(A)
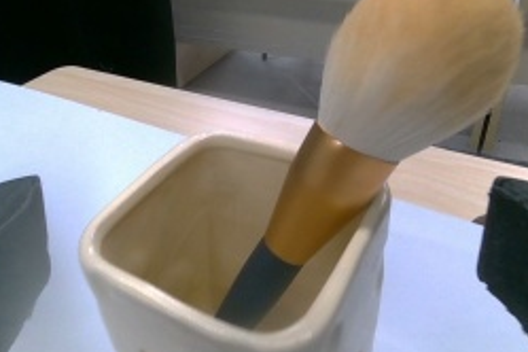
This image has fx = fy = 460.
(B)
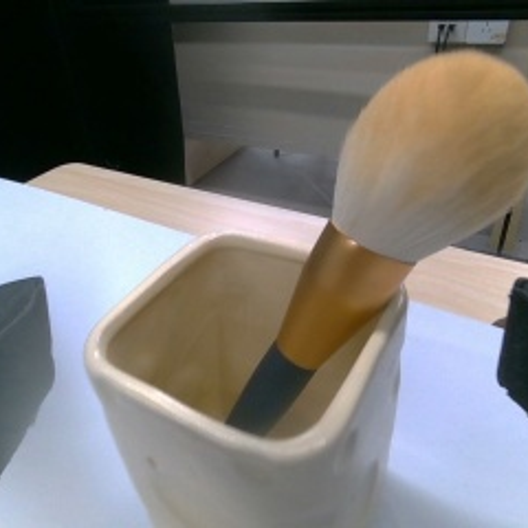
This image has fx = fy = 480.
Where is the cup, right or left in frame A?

left

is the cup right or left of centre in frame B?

left

